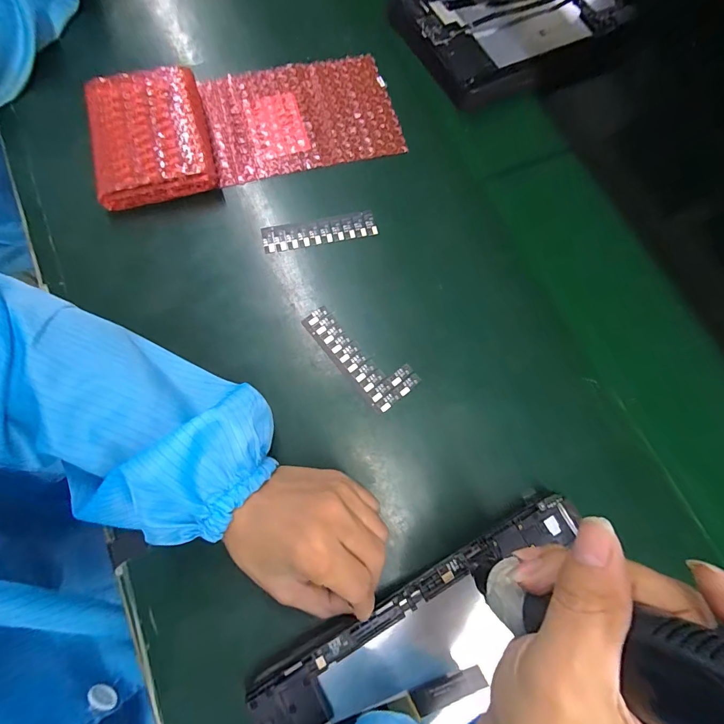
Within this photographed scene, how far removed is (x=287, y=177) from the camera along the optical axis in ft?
1.143

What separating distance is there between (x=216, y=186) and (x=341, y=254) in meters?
0.125

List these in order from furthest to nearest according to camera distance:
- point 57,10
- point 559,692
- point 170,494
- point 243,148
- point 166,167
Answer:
point 57,10, point 243,148, point 166,167, point 170,494, point 559,692

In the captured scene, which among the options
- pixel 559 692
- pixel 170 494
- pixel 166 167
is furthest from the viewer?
pixel 166 167

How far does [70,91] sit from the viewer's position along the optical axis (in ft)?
1.246

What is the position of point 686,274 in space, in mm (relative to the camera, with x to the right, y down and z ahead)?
(450, -121, 528)

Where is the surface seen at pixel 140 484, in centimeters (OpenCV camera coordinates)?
(-12.5, 6.9, 21.5)

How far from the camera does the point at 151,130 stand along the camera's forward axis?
1.077ft

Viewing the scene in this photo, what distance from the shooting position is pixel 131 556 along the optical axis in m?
0.264

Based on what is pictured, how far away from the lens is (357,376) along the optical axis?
302 mm

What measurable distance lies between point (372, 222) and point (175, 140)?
7.21 inches

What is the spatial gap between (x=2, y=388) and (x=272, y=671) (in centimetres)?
24.5

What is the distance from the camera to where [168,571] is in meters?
0.266

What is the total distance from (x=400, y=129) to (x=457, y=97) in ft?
0.223

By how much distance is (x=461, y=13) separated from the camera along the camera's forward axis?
1.320 ft

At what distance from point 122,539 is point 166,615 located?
60 millimetres

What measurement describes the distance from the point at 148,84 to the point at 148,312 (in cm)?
21.1

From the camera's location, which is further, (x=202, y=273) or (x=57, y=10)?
(x=57, y=10)

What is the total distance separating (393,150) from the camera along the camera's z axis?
36.0 cm

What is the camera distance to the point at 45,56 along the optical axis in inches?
14.77

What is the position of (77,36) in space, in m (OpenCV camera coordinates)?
(-0.298, -0.342, 0.399)

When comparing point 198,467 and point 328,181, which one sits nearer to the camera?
point 198,467

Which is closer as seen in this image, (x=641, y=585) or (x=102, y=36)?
(x=641, y=585)
